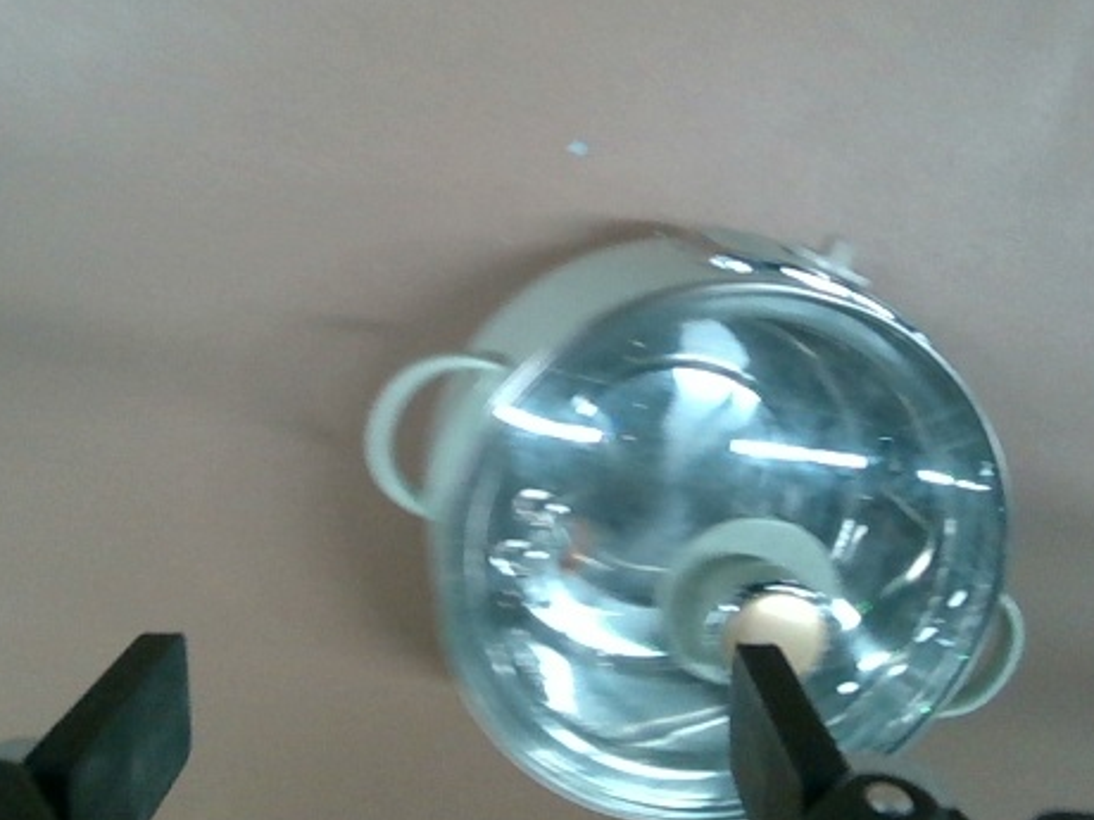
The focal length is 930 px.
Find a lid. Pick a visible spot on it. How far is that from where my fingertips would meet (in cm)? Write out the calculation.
Where the fingertips would meet: at (460, 691), depth: about 16.4 cm
Lid: at (752, 462), depth: about 44.1 cm
Ahead = object depth - fingertip depth = 44.1 - 16.4 = 27.7 cm
Right of the fingertips: about 12.2 cm
Down from the fingertips: about -0.5 cm
Distance = sqrt(ahead^2 + right^2 + down^2) = sqrt(27.7^2 + 12.2^2 + (-0.5)^2) = 30.3 cm
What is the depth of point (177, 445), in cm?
48.5
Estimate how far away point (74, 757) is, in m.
0.115
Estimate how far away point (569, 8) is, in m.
0.461
